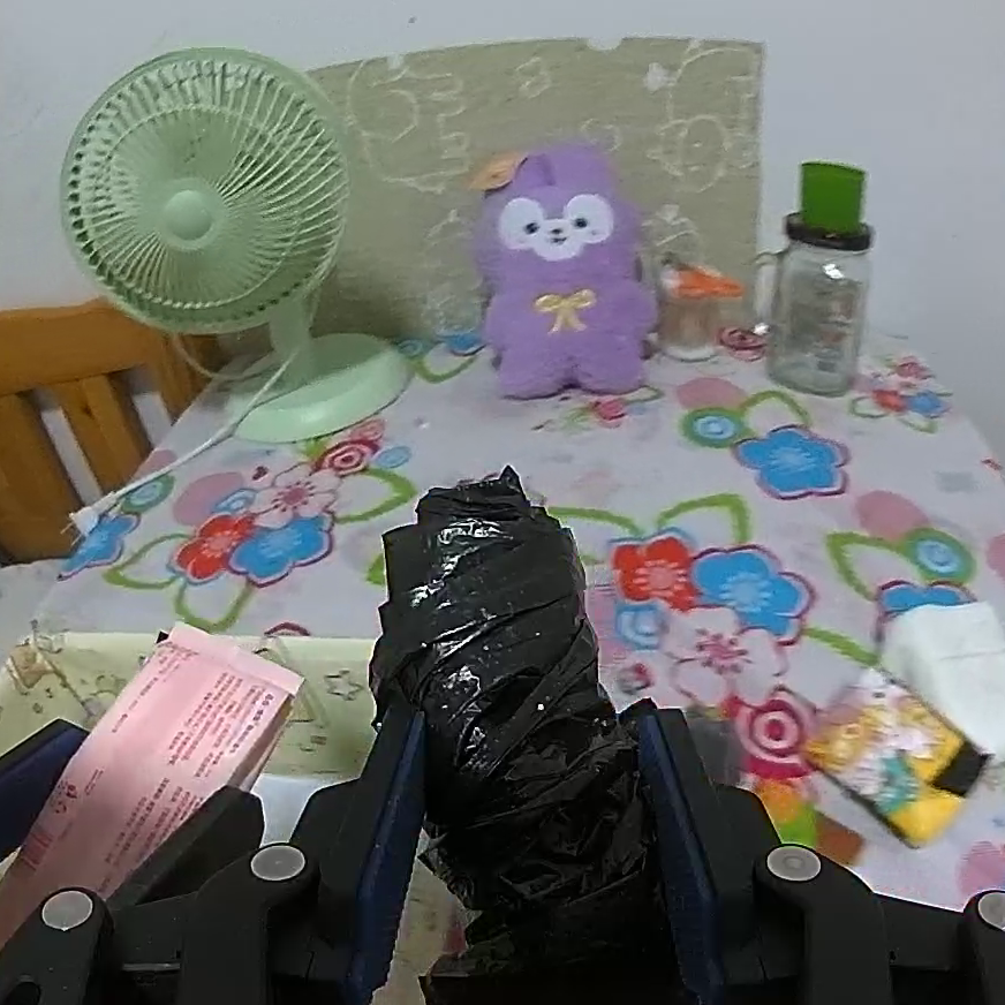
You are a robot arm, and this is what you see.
Q1. Reading across the image the way English is read, which one comes later, the purple plush toy or the green desk fan?
A1. the purple plush toy

Q2. Which side edge of the image is the green desk fan close to, right or left?
A2. left

